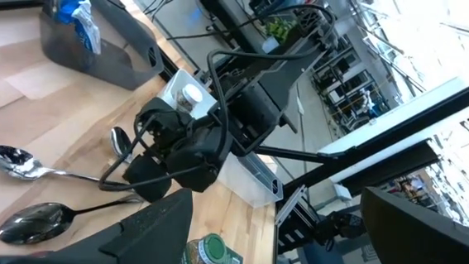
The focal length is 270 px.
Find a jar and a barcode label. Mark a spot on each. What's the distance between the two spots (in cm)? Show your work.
Jar: at (189, 94), depth ≈ 54.2 cm
Barcode label: at (236, 263), depth ≈ 52.1 cm
Difference in the image plane ≈ 34.6 cm
Depth difference = 54.2 - 52.1 = 2.1 cm
Straight-line distance = √(difference in the image plane² + depth difference²) = √(34.6² + 2.1²) = 34.7 cm
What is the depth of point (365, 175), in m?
4.59
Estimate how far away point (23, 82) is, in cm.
38.9
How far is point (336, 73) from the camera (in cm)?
495.9
